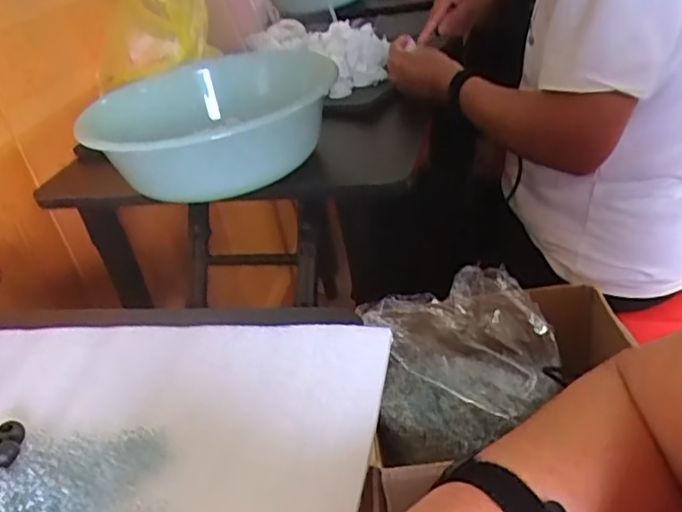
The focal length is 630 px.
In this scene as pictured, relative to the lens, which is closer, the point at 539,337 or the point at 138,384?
the point at 138,384

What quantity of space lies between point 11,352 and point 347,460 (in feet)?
1.006

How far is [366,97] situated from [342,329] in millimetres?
521

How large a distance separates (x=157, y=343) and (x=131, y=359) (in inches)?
0.86

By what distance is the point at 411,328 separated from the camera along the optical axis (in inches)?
26.72

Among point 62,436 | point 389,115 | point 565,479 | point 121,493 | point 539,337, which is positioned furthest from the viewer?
point 389,115

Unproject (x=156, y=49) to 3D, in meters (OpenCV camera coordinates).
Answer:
(-0.251, -0.280, 0.853)

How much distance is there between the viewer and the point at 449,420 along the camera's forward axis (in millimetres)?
656

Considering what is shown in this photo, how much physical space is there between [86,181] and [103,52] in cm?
18.9

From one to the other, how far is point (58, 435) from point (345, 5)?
1.274 metres

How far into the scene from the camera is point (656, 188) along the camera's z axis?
0.736m

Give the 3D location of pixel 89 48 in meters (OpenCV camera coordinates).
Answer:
(-0.358, -0.295, 0.895)

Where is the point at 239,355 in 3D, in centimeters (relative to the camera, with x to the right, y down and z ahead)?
(-7.0, 6.9, 43.6)

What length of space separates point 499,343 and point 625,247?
22.1 cm

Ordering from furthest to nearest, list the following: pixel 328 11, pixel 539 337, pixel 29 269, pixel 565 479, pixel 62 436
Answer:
pixel 328 11 > pixel 29 269 > pixel 539 337 > pixel 62 436 > pixel 565 479

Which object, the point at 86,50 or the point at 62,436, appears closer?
the point at 62,436

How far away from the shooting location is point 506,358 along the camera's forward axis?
0.684 meters

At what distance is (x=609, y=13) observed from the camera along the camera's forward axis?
0.485m

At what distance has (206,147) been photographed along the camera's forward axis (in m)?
0.614

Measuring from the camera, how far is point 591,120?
63.6cm

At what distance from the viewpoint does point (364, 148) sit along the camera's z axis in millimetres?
937

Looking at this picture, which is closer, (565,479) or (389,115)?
(565,479)

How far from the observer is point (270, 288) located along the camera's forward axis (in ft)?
4.528
